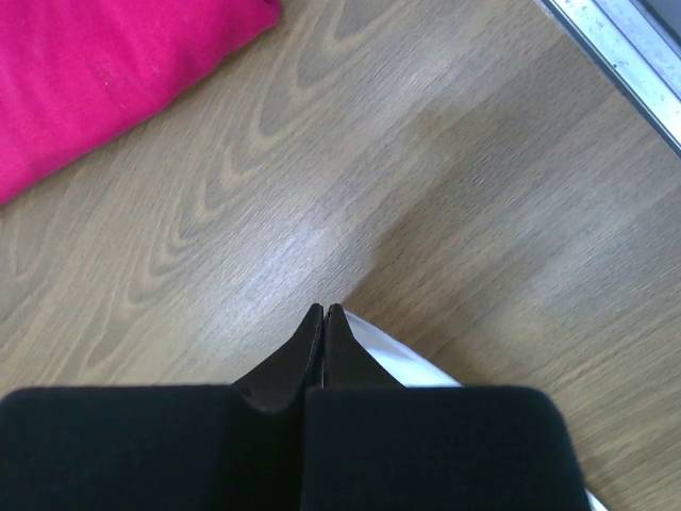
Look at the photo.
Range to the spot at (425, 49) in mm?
158
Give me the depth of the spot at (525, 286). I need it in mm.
174
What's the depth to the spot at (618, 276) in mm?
165
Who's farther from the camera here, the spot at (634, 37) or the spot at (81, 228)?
spot at (81, 228)
